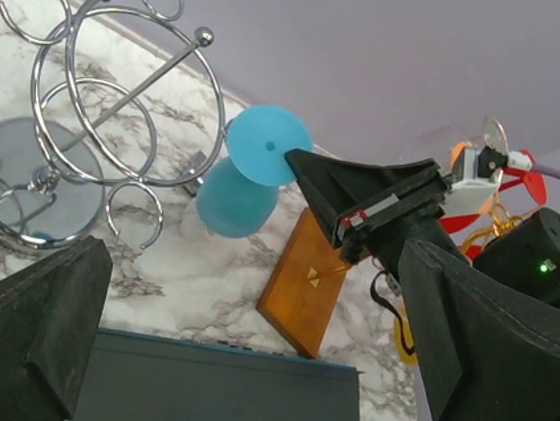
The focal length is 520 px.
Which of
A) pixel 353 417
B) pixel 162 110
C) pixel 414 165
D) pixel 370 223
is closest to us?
pixel 370 223

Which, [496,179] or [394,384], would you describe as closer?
[496,179]

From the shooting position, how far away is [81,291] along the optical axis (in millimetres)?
133

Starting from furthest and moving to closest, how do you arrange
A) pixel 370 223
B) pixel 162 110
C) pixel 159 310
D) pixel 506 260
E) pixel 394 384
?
pixel 394 384 > pixel 162 110 > pixel 159 310 > pixel 370 223 > pixel 506 260

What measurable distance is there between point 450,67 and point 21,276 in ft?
2.467

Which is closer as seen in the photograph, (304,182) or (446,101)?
(304,182)

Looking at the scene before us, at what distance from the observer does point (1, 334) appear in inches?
3.76

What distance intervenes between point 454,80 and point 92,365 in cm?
63.1

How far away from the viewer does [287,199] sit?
0.844 m

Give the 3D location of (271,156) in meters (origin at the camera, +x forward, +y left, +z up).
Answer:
(0.437, 0.007, 0.046)

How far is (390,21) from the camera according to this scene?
2.240 ft

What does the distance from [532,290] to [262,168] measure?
8.67 inches

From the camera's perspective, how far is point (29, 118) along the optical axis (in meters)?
0.542

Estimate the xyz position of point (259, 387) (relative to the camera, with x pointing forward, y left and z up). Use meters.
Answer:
(0.642, 0.025, -0.214)

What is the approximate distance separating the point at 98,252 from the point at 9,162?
1.413ft

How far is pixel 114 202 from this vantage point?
2.012 ft

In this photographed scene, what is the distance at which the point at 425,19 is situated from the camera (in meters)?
0.676

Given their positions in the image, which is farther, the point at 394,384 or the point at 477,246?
the point at 394,384

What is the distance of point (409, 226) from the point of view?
0.395m

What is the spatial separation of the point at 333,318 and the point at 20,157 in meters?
0.531

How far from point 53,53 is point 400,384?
767mm

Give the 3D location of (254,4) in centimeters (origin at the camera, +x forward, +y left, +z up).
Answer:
(66.2, 3.4, 26.7)

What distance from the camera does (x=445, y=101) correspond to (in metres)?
0.833
